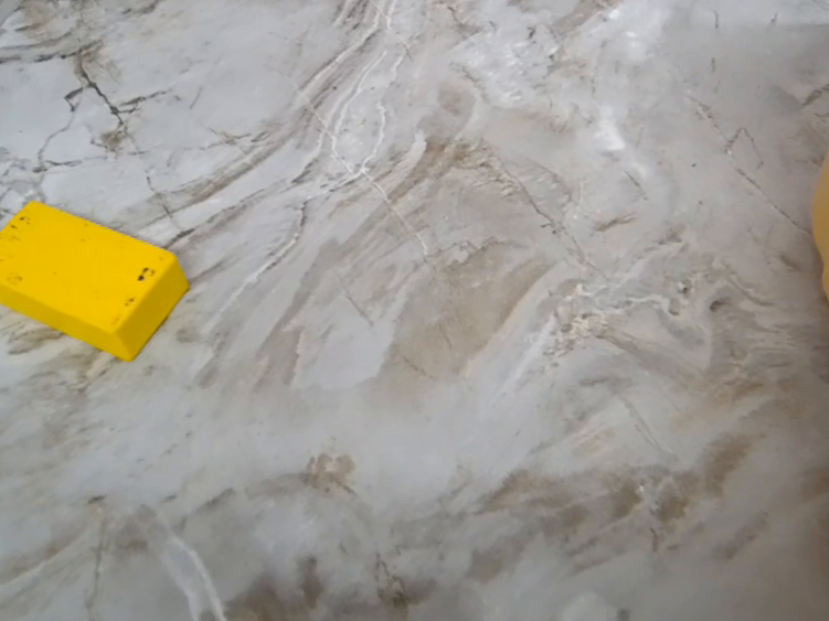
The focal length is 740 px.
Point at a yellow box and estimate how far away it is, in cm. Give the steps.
Pixel: (101, 285)
Edges: (55, 327), (101, 226)
Apparent size = √((101 - 55)² + (327 - 226)²) = 111 px
Actual size ≈ 3.3 cm
Depth = focal length · actual size / apparent size = 740 · 3.3 / 111 = 22.0 cm
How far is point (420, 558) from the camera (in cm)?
17.7
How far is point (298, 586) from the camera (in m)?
0.18
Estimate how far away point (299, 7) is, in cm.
32.7
